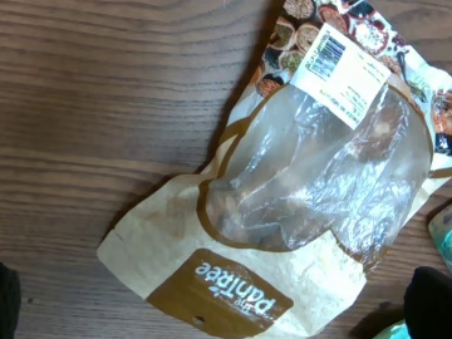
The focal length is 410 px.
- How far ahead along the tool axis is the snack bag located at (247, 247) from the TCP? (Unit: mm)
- 104 mm
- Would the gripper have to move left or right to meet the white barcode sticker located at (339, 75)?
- right
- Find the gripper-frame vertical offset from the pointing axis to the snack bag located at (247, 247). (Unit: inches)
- down by 3.1 in
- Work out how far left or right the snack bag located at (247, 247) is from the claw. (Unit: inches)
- right by 0.9 in
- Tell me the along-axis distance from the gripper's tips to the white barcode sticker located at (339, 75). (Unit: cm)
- 14.3 cm
